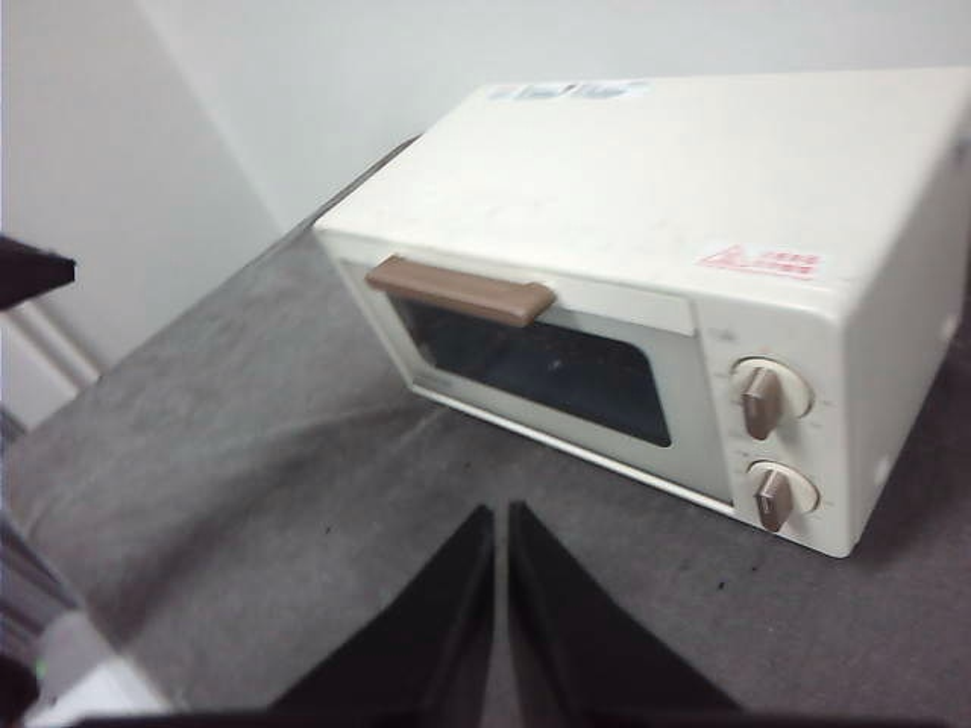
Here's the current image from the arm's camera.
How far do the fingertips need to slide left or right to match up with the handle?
0.3 cm right

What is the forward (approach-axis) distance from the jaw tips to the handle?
24.7 cm

